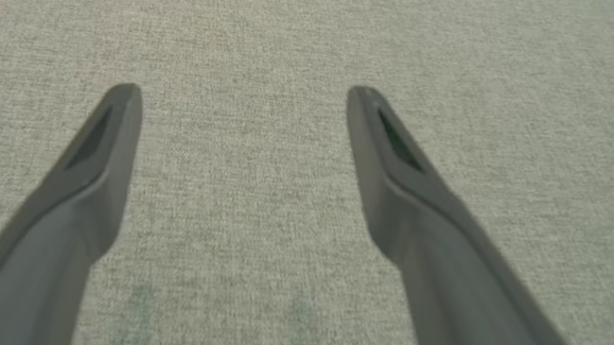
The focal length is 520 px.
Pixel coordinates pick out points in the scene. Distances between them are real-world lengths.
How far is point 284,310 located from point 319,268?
1.8cm

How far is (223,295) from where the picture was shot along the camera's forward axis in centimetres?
16.1

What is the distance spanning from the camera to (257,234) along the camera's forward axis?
0.574ft

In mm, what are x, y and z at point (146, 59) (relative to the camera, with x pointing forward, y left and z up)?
(202, 65, 45)

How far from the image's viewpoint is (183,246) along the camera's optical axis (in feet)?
0.543

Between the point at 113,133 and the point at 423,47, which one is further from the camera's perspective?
the point at 423,47

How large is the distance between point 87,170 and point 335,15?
0.195 meters

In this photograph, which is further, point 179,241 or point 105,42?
point 105,42

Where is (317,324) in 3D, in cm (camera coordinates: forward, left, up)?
(16.6, -0.2, -4.4)

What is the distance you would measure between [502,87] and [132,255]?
7.12 inches

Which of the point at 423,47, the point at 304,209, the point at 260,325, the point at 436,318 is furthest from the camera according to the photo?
the point at 423,47

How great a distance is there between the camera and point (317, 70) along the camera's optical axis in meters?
0.224

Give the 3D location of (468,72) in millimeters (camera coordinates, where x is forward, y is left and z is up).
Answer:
(250, -75, 47)

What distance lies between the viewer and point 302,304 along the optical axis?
167 mm

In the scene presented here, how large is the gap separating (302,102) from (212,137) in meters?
0.042

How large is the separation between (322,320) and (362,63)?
11.6 cm

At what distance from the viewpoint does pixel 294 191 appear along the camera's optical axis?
187 millimetres

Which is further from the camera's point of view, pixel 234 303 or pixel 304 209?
pixel 304 209

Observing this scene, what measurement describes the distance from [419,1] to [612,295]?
0.158 m

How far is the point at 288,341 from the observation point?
16.1 cm

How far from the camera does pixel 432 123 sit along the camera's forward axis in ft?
0.733

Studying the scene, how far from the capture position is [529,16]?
0.296 meters

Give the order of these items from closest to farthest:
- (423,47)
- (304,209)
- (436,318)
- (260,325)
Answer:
(436,318) < (260,325) < (304,209) < (423,47)
